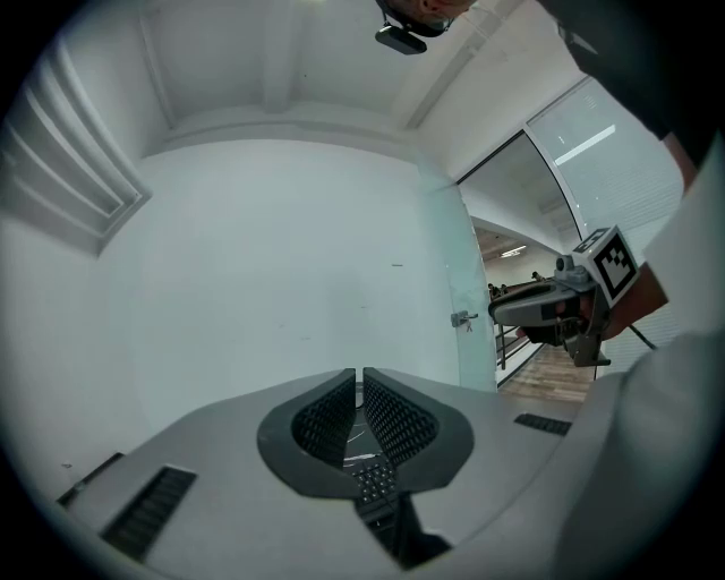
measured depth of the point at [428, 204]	1464 millimeters
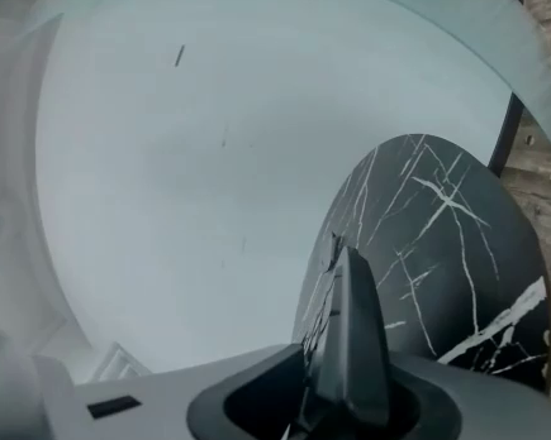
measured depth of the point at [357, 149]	624 millimeters
